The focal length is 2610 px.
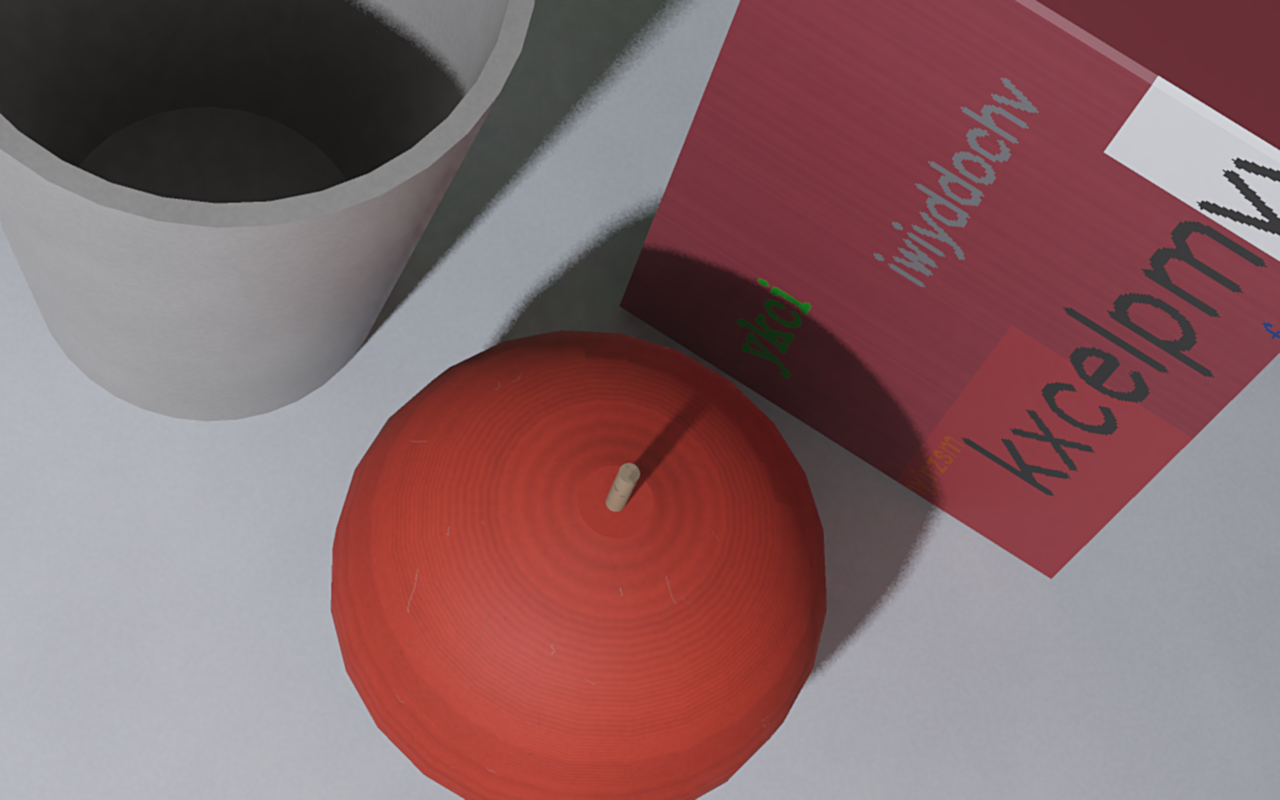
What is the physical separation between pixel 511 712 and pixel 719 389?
51mm

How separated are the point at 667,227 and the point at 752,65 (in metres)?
0.05

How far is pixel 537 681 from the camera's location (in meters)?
0.31

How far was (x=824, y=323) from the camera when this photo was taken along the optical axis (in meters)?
0.36

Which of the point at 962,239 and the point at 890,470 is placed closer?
the point at 962,239

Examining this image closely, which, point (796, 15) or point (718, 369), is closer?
point (796, 15)

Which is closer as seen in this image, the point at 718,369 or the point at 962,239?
the point at 962,239

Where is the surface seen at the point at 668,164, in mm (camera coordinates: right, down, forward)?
(4, -37, 404)

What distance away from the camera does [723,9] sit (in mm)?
416

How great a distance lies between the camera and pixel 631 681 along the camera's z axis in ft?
1.03

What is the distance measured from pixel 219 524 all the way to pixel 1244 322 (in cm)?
14.8

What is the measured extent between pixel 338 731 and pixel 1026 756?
9.9 centimetres

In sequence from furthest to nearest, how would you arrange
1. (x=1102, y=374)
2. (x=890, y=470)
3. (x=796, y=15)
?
(x=890, y=470) → (x=1102, y=374) → (x=796, y=15)

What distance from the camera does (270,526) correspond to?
0.37 metres

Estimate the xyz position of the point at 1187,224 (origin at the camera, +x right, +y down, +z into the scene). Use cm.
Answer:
(6.3, -2.0, 29.8)

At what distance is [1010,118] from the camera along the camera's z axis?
30.0cm

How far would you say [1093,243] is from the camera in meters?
0.31

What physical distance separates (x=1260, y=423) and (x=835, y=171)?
10.9cm

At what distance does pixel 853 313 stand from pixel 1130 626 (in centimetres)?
7.1

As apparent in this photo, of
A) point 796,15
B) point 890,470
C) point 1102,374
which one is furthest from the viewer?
point 890,470

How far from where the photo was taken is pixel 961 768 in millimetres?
376

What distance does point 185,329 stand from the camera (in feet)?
1.09

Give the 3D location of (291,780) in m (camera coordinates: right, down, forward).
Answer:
(-0.048, 0.052, 0.359)
